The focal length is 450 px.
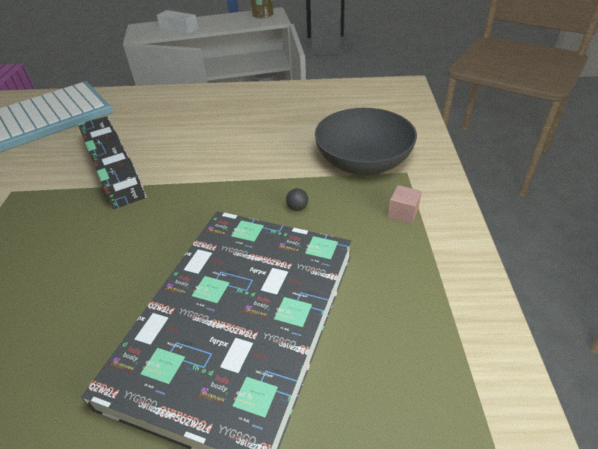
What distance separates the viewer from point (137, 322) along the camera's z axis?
431 mm

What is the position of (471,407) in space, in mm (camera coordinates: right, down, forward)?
(146, 155, 384)

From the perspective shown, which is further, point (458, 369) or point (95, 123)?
point (95, 123)

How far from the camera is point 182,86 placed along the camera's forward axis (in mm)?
852

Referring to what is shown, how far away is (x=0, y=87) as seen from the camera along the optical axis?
1504 millimetres

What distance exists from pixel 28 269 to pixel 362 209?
15.91 inches

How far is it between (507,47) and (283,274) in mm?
1857

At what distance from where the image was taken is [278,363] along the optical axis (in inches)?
15.45

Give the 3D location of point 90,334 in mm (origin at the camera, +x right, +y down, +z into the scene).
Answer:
(-209, 111, 455)

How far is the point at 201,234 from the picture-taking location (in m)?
0.515

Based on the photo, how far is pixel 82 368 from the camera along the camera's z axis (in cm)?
42.8

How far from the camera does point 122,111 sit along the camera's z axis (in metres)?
0.793

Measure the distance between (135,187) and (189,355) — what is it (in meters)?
0.277

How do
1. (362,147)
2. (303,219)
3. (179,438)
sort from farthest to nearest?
(362,147) → (303,219) → (179,438)

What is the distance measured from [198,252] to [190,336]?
0.106 m

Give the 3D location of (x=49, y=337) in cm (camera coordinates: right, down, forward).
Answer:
(-25.0, 11.4, 45.5)

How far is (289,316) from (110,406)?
16.8 centimetres

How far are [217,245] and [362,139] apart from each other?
0.295 meters

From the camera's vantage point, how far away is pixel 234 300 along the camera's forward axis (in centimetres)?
44.4

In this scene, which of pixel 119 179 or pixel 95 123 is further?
pixel 95 123

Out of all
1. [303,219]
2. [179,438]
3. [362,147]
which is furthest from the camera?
[362,147]

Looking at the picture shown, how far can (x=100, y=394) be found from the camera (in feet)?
1.243

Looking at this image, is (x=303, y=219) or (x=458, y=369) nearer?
(x=458, y=369)
